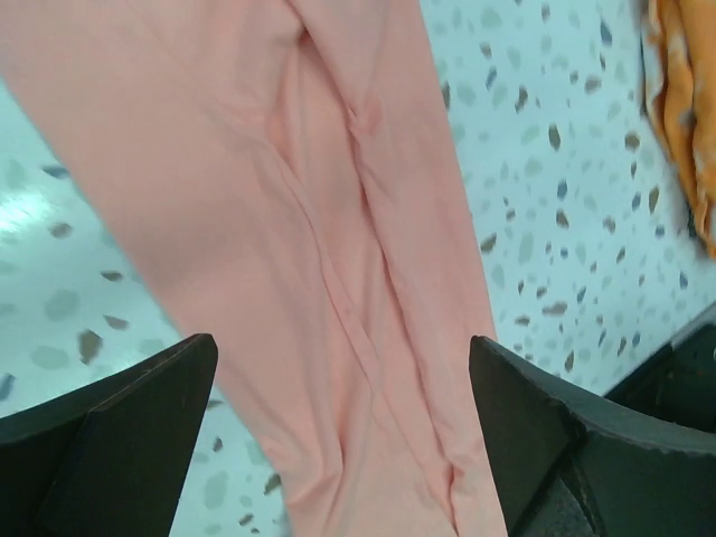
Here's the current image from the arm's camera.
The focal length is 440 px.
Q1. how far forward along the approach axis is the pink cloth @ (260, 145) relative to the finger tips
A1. Roughly 0.156 m

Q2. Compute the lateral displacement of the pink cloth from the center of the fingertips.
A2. 0.055 m to the left

